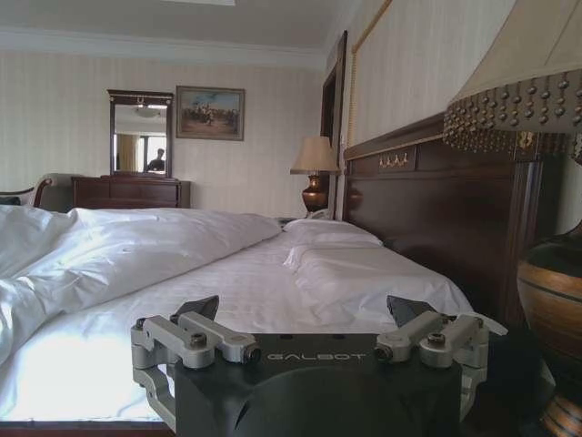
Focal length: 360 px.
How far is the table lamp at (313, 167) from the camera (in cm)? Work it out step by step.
True size ~ 60.8 cm
Edge pixels: (303, 138), (326, 204)
Size in pixels = sqrt((326 - 303)**2 + (204 - 138)**2) = 70 px
Depth = focal length * true size / size in pixels = 360 * 60.8 / 70 = 312.7 cm
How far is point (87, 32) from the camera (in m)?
4.014
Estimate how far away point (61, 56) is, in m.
4.106
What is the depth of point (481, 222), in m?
1.020
